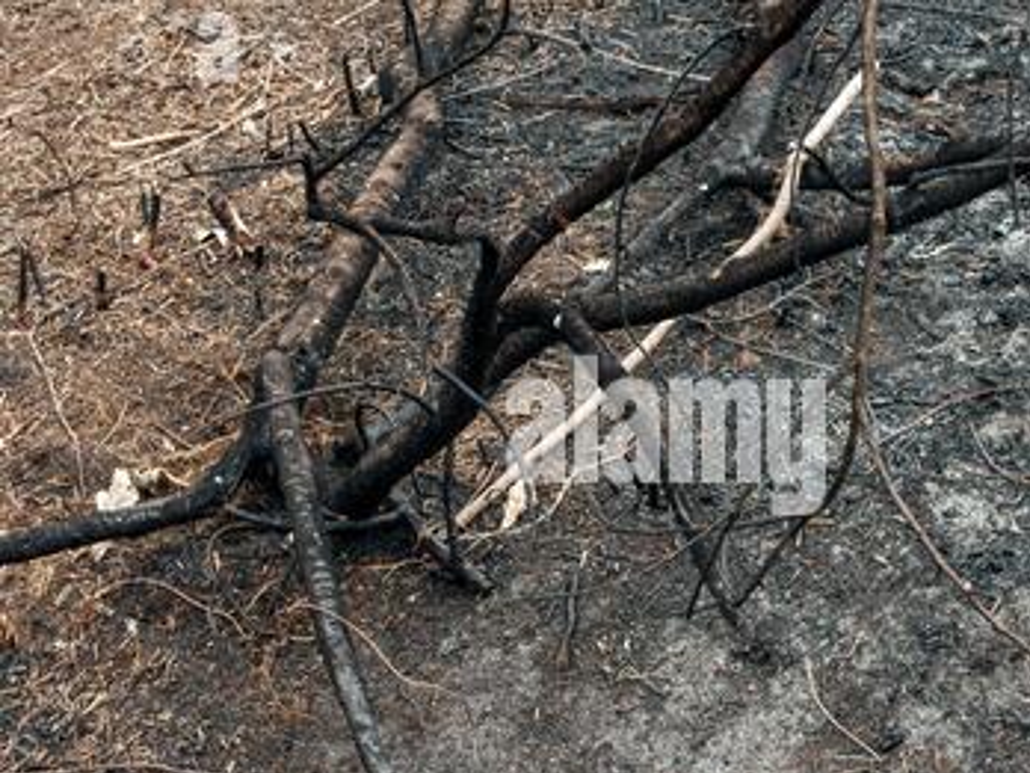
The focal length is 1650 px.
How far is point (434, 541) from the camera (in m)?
2.836
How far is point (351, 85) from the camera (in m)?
3.893
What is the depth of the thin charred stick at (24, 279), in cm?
344.5
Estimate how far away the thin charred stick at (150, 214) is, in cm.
360.4
